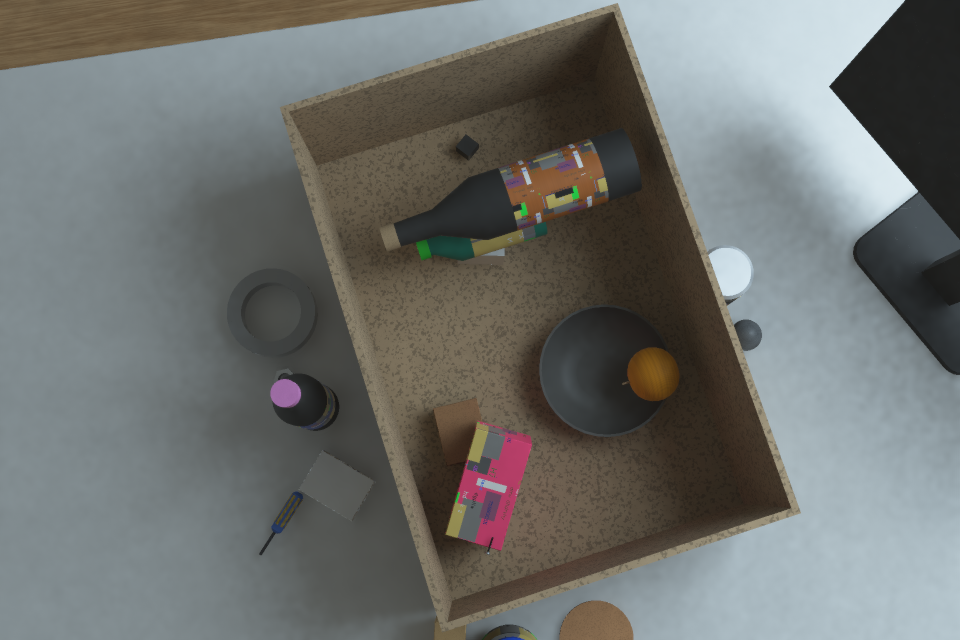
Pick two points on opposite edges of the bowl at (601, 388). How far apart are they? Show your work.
Physical size ≈ 16.3 cm
Endpoints: (598, 435), (609, 305)
Size in the image = √((609 - 598)² + (435 - 305)²) = 130 px
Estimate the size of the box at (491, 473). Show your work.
Physical size ≈ 13.7 cm
Endpoints: (472, 542), (505, 429)
Size in the image = √((505 - 472)² + (542 - 429)²) = 118 px
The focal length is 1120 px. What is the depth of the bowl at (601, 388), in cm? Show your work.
Depth = focal length · physical size / size in the image = 1120 · 16.3 / 130 = 140.4 cm
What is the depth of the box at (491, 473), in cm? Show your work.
Depth = focal length · physical size / size in the image = 1120 · 13.7 / 118 = 130.0 cm
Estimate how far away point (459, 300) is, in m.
1.439
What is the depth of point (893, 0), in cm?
150.1
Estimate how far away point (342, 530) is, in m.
1.401
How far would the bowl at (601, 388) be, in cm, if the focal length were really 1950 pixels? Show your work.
Depth = focal length · physical size / size in the image = 1950 · 16.3 / 130 = 244.5 cm
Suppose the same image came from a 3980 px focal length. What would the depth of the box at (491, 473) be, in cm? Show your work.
Depth = focal length · physical size / size in the image = 3980 · 13.7 / 118 = 462.1 cm
